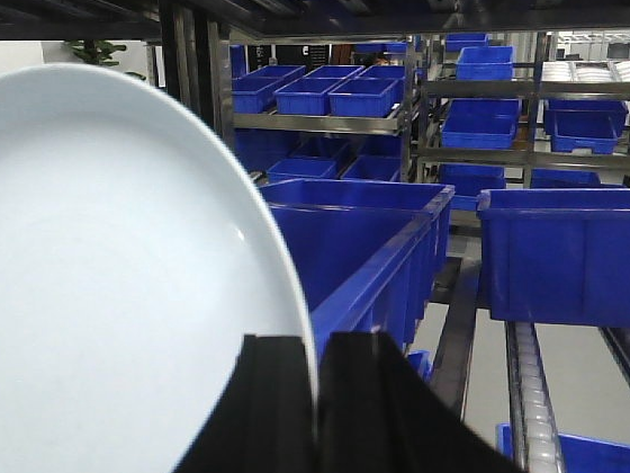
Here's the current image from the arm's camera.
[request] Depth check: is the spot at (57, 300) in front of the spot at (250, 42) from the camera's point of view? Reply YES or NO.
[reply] YES.
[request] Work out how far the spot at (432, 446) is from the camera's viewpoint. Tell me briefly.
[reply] I'd say 7.8 cm.
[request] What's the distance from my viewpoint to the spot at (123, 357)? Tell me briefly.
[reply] Maybe 15.9 cm.
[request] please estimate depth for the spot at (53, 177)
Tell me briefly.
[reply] The spot at (53, 177) sits about 16.1 cm away.
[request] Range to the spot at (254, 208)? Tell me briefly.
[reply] Looks like 15.3 cm.
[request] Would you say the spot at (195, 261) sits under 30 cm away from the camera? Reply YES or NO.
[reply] YES.
